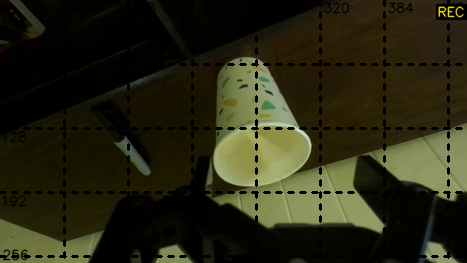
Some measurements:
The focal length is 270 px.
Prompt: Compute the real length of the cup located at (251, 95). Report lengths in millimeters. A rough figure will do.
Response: 120 mm

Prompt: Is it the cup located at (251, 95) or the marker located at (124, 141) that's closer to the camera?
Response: the cup

